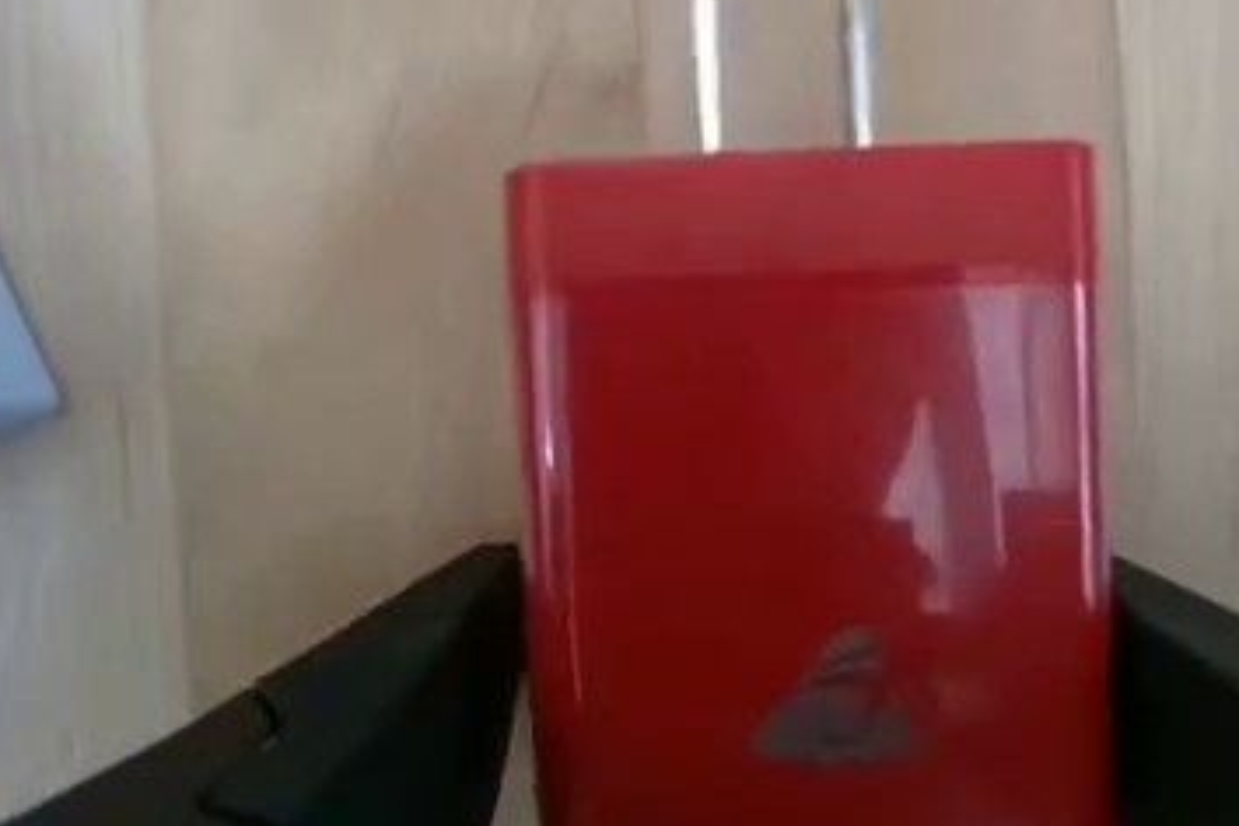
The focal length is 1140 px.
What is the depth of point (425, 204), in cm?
10.7
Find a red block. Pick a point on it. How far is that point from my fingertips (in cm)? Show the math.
Where the fingertips would meet: at (793, 594), depth ≈ 10.9 cm
Red block: at (806, 316), depth ≈ 8.1 cm
Forward = object depth − fingertip depth = 8.1 − 10.9 = -2.8 cm
Right of the fingertips ≈ -0.2 cm
Down from the fingertips ≈ -2.5 cm
Straight-line distance = √(forward² + right² + down²) = √((-2.8)² + (-0.2)² + (-2.5)²) = 3.8 cm
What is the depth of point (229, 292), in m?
0.106
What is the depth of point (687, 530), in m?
0.082
